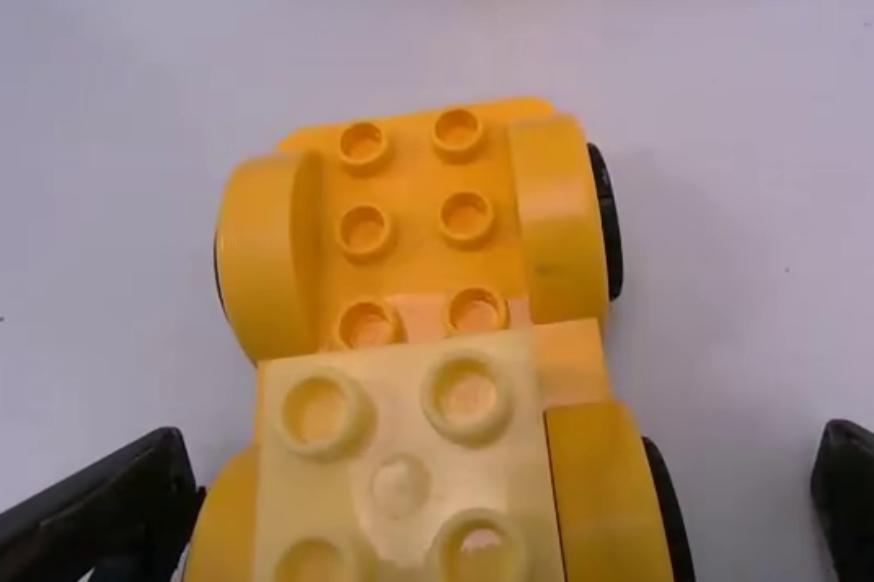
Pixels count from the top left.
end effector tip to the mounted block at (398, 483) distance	32 mm
